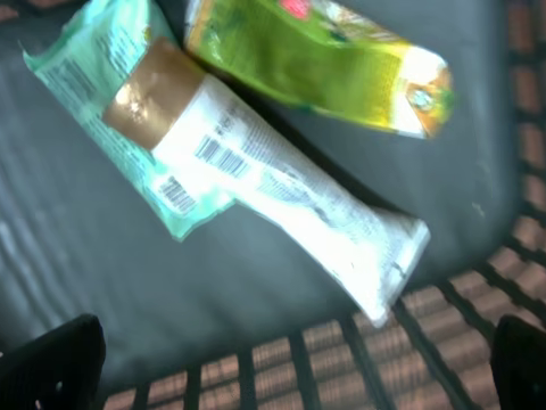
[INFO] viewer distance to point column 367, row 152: 24.2 cm
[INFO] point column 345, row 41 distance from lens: 18.9 cm
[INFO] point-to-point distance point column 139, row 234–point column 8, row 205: 7.9 cm
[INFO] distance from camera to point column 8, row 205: 23.3 cm
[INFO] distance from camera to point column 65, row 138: 22.7 cm
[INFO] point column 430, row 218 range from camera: 25.4 cm
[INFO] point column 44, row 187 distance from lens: 23.3 cm
